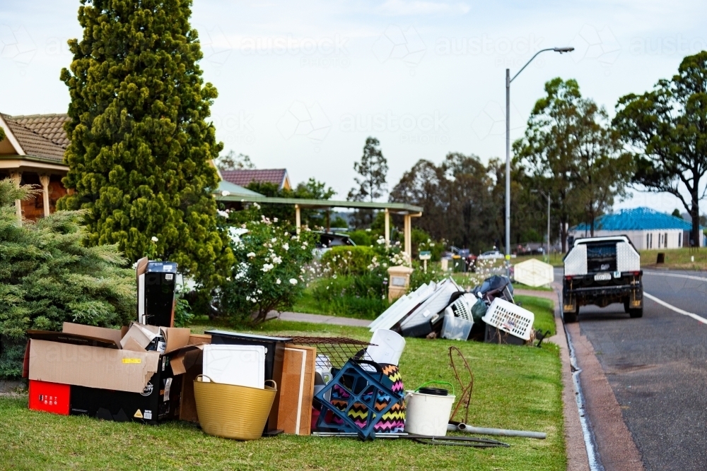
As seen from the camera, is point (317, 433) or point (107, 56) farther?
point (107, 56)

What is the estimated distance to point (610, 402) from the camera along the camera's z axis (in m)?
9.83

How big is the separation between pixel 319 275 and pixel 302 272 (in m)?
6.98

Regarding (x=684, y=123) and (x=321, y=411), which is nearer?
(x=321, y=411)

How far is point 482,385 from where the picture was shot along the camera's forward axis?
10.2 meters

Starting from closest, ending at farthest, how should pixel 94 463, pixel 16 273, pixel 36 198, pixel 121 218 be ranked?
pixel 94 463 → pixel 16 273 → pixel 121 218 → pixel 36 198

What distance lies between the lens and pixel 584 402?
10078 millimetres

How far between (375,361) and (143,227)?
22.1 ft

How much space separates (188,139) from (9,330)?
6585 millimetres

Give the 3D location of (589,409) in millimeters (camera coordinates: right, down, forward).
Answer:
(2651, 1957, 9586)

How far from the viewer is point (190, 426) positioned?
672 centimetres

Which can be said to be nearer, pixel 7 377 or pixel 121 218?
pixel 7 377

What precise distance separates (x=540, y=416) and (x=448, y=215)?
6034cm

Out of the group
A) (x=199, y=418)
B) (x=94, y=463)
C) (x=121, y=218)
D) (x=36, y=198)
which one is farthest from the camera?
(x=36, y=198)

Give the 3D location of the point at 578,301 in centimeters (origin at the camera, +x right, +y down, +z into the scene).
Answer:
(536, 156, 2034)

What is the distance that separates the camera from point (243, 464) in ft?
18.7

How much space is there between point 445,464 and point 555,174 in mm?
69695

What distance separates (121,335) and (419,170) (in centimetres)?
6238

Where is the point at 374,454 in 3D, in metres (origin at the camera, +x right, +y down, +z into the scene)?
(0.15, 1.63, 6.34)

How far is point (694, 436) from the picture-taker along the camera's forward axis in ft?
25.7

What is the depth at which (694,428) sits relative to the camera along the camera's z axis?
26.8 ft

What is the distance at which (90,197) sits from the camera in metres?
12.9

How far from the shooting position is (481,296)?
51.8 feet
